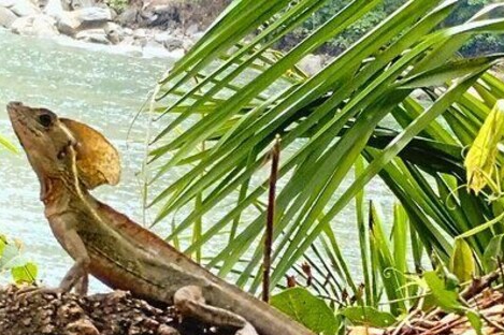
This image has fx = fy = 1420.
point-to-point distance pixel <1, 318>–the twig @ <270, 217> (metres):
0.205
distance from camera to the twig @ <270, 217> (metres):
1.004
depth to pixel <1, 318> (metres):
0.930
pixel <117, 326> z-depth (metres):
0.920
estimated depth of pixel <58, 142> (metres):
1.333
